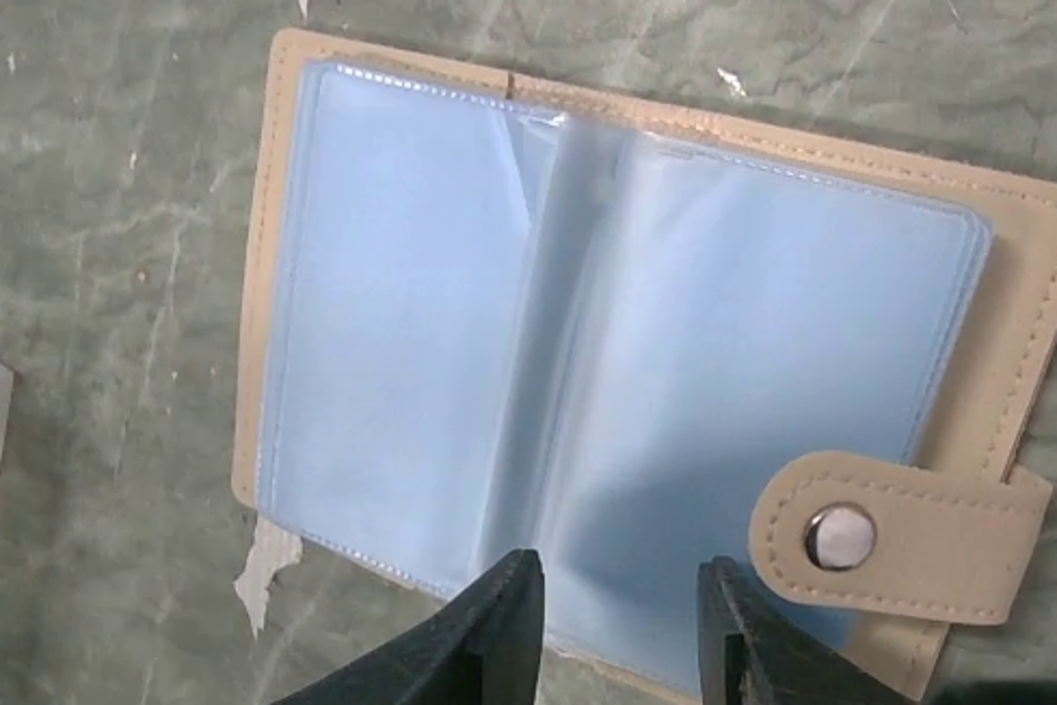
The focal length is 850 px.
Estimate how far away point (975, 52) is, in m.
0.13
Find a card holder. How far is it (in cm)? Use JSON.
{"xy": [681, 325], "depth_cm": 14.9}
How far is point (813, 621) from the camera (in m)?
0.15
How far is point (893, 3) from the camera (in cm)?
13.0
